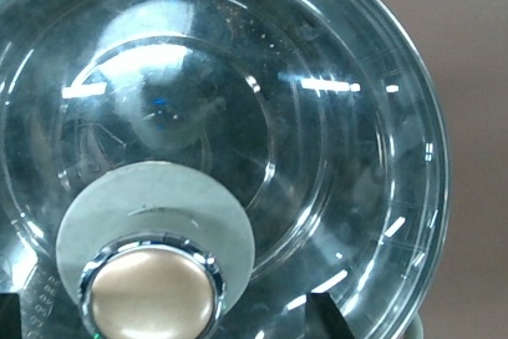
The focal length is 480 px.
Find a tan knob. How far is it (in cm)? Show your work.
Position in the image: (153, 296)
Edges: (90, 300), (214, 300)
Span in pixels = 214 - 90 = 124 px
True span ≈ 3.8 cm
Distance from the camera = focal length · true span / span in pixels = 480 · 3.8 / 124 = 14.7 cm
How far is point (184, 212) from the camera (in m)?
0.164
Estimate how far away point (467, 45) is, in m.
0.329
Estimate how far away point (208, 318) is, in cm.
14.8
